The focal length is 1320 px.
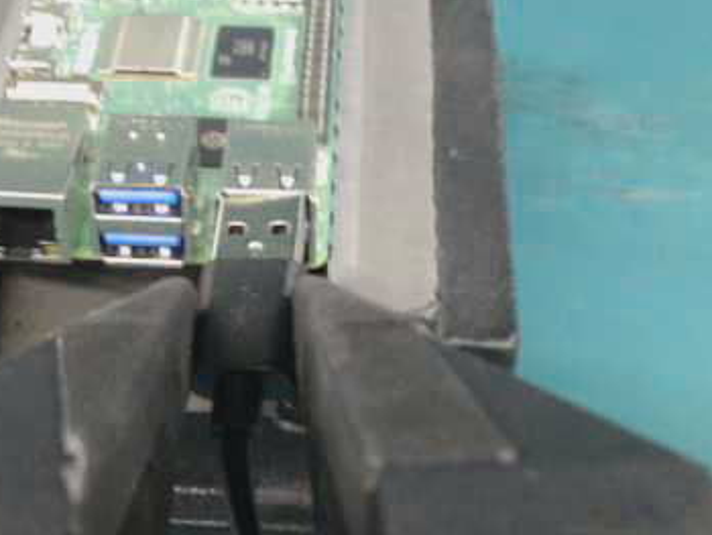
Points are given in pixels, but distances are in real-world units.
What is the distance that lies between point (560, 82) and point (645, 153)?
0.100ft

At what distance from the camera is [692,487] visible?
0.09 m

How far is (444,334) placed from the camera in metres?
0.20

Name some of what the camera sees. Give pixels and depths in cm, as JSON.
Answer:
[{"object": "USB", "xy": [263, 228], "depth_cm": 18.3}, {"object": "PCB", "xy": [171, 94], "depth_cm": 22.6}]

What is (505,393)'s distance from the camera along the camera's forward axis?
0.359 ft

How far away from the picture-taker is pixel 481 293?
0.21 metres

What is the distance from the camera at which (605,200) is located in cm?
29.5

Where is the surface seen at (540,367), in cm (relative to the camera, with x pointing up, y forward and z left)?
(-1.9, 26.1, -3.6)

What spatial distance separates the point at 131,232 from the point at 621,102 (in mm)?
162

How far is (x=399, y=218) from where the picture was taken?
20.7 cm

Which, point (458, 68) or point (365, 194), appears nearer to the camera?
point (365, 194)

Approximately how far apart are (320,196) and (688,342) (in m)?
0.10

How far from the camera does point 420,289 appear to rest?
0.20 metres

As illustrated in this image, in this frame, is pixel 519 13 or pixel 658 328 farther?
pixel 519 13

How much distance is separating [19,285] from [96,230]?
0.124 ft

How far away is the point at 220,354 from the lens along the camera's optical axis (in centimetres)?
16.8

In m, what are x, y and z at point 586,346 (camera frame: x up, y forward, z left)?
(-0.016, 0.265, -0.045)

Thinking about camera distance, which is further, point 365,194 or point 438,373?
point 365,194
